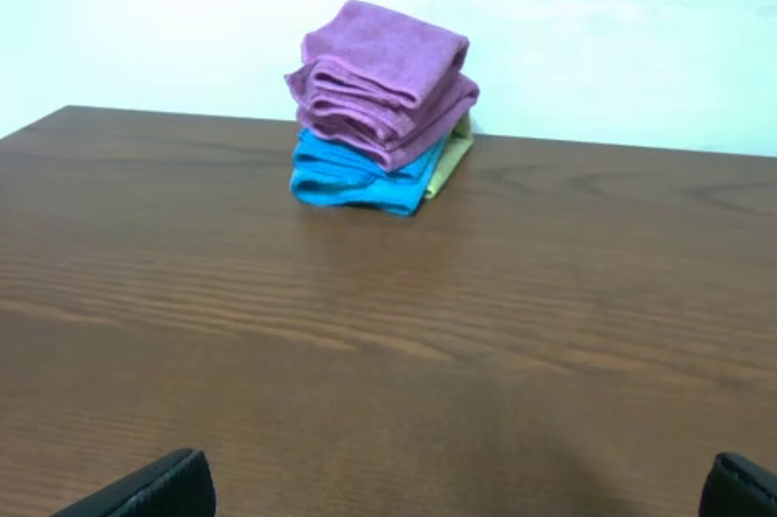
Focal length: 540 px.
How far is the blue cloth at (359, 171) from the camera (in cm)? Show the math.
Physical size ≈ 11.6 cm
Opposite edges: (294, 168), (431, 176)
Apparent size = √((431 - 294)² + (176 - 168)²) = 137 px
Distance from the camera = focal length × physical size / apparent size = 540 × 11.6 / 137 = 45.7 cm
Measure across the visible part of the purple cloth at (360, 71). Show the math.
Physical size ≈ 14.3 cm
Opposite edges: (303, 42), (456, 119)
Apparent size = √((456 - 303)² + (119 - 42)²) = 171 px
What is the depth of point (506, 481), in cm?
26.6
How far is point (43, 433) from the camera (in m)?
0.28
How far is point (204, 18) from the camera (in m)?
0.58
